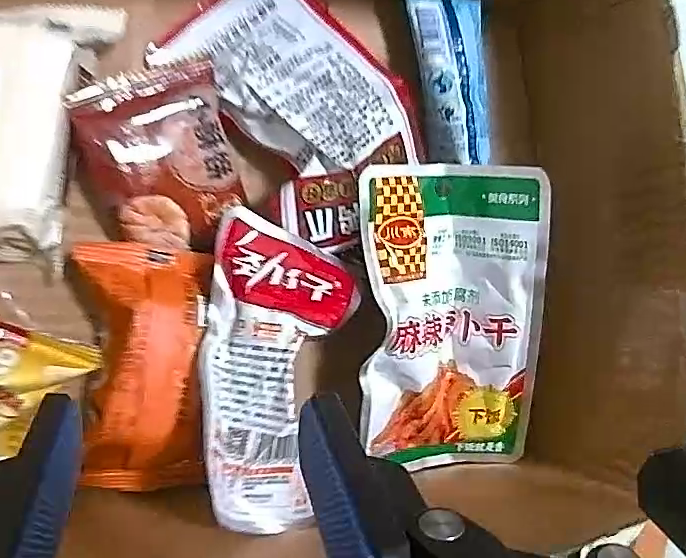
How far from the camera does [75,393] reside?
222mm

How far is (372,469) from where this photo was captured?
98mm

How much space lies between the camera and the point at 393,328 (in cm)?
25.0

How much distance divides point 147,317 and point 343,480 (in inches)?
5.47

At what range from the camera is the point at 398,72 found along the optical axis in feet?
0.949

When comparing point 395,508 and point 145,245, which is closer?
point 395,508

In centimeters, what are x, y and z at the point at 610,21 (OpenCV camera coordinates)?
(13.3, -11.5, 25.4)

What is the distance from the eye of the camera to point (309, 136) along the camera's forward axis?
0.245 metres

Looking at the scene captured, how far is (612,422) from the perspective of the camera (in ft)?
0.871

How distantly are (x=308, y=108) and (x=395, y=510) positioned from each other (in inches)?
7.47

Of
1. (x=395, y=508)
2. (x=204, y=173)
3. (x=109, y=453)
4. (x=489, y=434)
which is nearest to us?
(x=395, y=508)

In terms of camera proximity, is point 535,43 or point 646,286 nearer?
point 646,286

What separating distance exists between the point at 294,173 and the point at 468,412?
138mm

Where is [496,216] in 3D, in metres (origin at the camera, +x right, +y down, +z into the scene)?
(0.068, -0.026, 0.265)

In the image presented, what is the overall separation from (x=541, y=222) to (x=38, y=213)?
0.677 feet

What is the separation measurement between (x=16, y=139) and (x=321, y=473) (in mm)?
175

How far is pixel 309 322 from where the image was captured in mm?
229

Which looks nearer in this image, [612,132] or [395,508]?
[395,508]

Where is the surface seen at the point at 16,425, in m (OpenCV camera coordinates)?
(-0.118, 0.057, 0.200)

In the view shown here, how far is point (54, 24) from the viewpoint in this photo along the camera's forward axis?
21.6 cm

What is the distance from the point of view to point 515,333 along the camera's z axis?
27.3 cm

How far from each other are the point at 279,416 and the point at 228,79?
14.0 centimetres

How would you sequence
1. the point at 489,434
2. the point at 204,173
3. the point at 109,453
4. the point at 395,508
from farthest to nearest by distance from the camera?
the point at 489,434 → the point at 204,173 → the point at 109,453 → the point at 395,508
